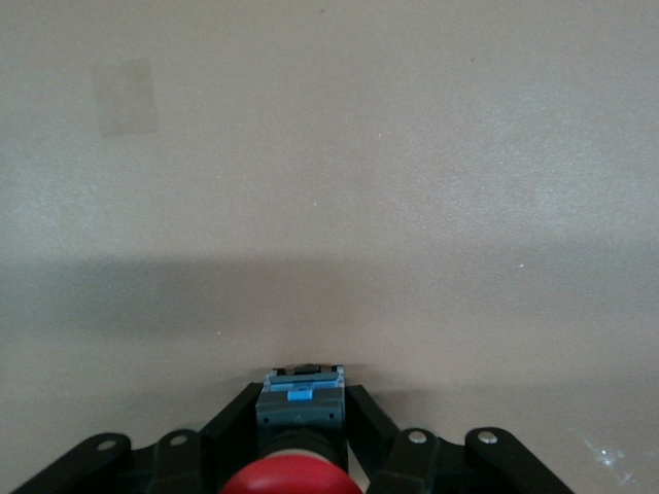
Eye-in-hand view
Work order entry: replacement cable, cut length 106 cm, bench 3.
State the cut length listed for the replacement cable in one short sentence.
The cut length listed is 106 cm.
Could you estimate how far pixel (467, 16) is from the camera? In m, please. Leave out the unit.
0.157
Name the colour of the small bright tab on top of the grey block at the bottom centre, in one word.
Blue
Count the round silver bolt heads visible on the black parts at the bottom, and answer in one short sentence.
There are four round silver bolt heads.
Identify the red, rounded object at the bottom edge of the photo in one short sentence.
It looks like a red mushroom-style push button.
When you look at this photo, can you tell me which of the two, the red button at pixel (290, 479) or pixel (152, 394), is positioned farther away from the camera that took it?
pixel (152, 394)
